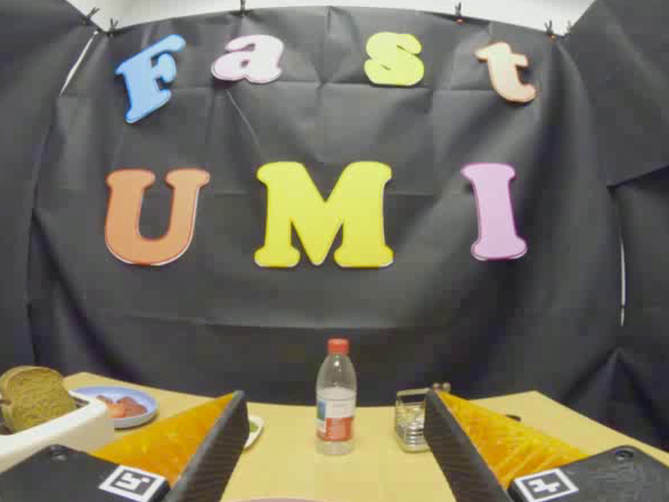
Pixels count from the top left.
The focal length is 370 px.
> Point to a wooden table, then give the depth in cm.
(411, 477), 43 cm
> Camera-to-spot at pixel (300, 42) range (cm)? A rough figure will do. Leave out the unit.
102
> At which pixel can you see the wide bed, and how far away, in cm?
Not in the image
